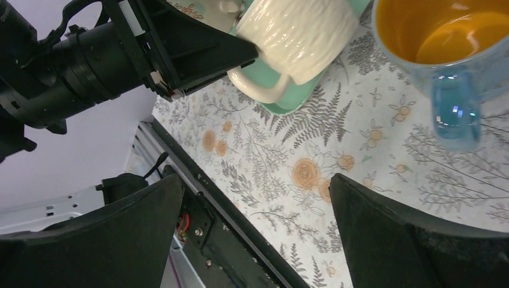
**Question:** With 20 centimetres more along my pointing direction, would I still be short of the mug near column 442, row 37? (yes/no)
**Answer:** No.

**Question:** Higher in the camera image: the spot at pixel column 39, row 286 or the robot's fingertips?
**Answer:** The robot's fingertips.

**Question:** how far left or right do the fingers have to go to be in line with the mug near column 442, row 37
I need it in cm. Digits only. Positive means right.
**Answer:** 17.1

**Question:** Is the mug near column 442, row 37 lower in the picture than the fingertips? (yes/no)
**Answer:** No.

